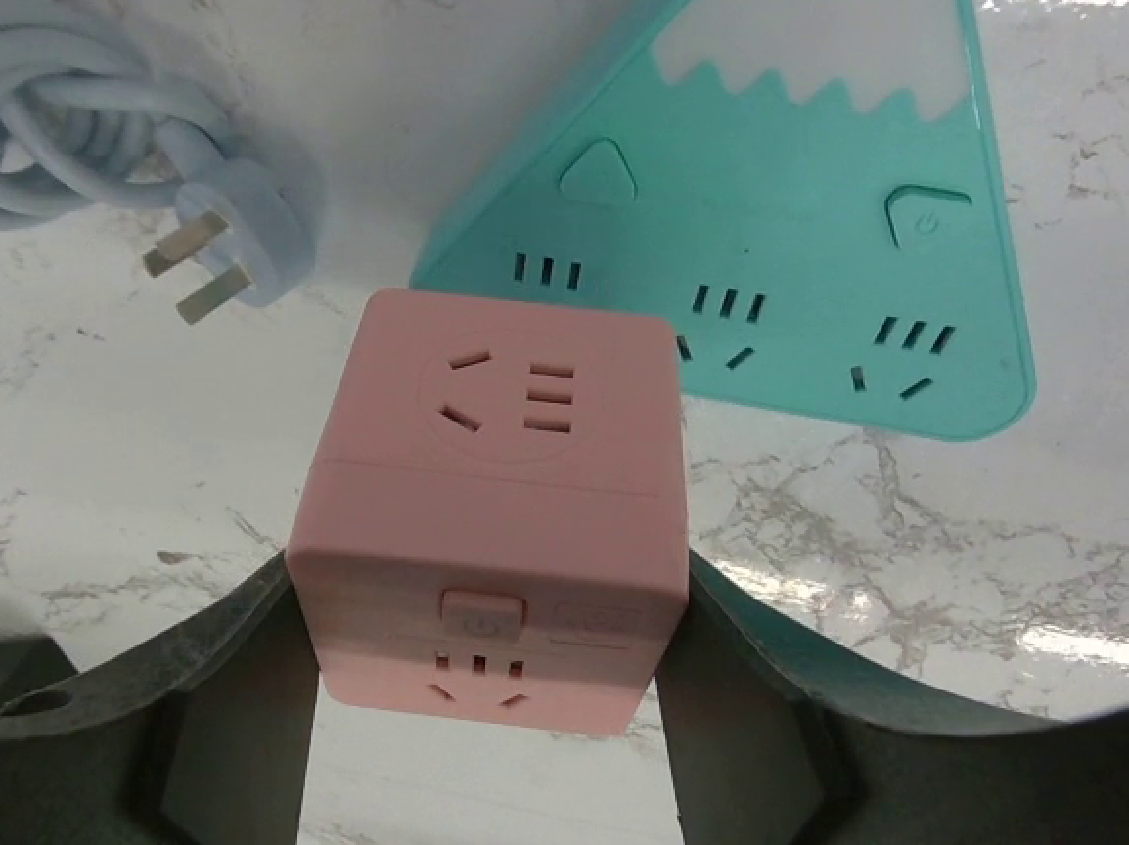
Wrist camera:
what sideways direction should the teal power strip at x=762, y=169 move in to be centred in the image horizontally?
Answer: left
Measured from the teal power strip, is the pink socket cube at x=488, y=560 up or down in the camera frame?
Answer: down
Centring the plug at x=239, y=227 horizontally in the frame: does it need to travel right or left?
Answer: right
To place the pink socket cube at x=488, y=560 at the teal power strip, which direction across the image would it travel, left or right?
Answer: right
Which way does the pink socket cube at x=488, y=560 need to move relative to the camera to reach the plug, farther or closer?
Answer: farther
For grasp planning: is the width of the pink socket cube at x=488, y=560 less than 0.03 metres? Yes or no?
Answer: no
